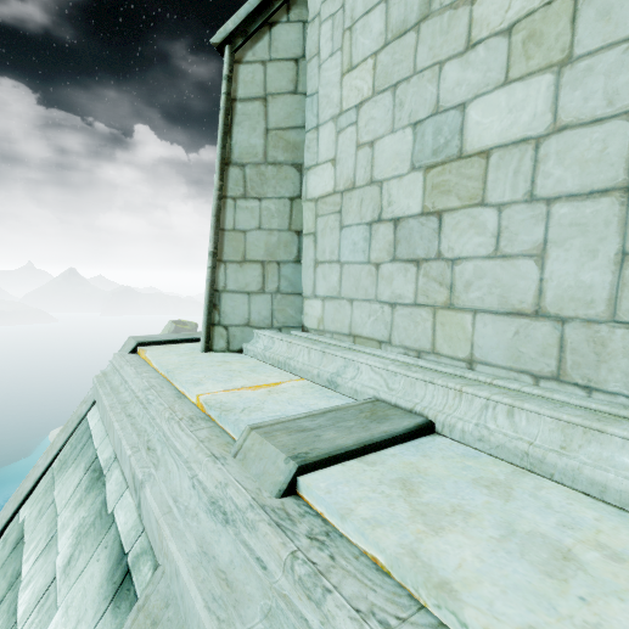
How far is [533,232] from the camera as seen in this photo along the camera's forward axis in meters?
2.36

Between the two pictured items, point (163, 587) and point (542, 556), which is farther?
point (163, 587)

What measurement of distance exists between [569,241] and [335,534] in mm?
1988

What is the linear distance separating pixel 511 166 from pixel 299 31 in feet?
10.1

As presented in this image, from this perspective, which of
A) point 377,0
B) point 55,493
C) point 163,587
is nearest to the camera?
point 163,587

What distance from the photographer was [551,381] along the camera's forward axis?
2.29 meters

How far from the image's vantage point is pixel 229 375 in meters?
3.68

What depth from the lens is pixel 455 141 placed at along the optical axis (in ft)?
9.15

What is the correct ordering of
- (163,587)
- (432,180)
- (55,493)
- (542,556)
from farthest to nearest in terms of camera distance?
(55,493)
(432,180)
(163,587)
(542,556)

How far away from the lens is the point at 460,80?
2759 millimetres

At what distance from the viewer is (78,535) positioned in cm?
300

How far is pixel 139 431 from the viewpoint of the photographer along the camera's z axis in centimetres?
306

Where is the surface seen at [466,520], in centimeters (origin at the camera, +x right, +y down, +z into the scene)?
(60, 81, 149)

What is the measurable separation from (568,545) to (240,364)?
3.30m

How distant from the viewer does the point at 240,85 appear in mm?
4466

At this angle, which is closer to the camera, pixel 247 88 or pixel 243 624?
pixel 243 624

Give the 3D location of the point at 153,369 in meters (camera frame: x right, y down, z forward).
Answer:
(-1.74, 0.61, 4.22)

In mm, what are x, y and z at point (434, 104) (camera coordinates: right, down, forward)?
(881, -1528, 2929)

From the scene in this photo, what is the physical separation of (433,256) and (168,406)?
2349mm

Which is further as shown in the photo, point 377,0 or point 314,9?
point 314,9

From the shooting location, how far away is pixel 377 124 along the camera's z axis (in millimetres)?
3432

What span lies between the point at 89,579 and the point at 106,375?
2683mm

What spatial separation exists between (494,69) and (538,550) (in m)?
2.71
